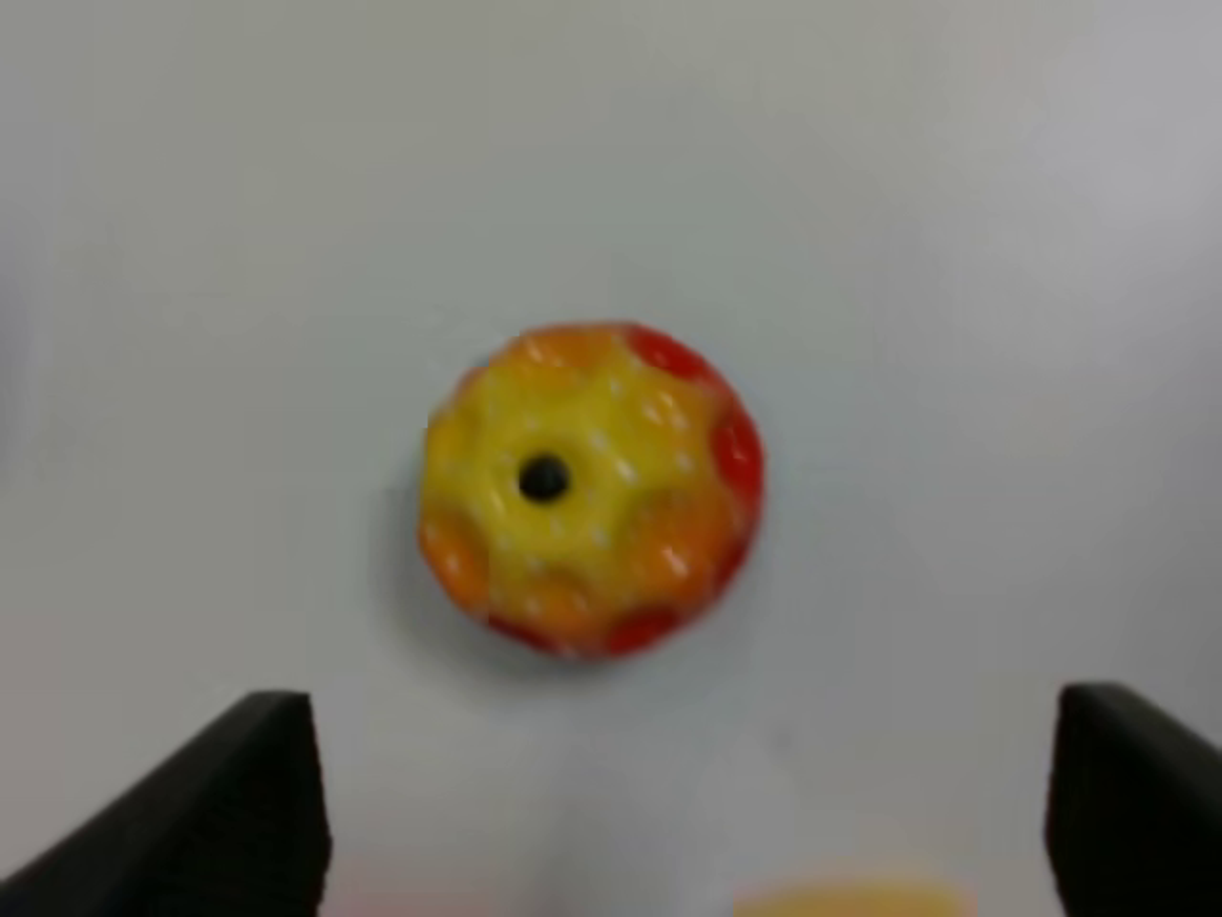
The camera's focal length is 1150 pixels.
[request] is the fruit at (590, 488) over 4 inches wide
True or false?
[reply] false
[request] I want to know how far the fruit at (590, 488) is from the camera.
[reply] 20.1 centimeters
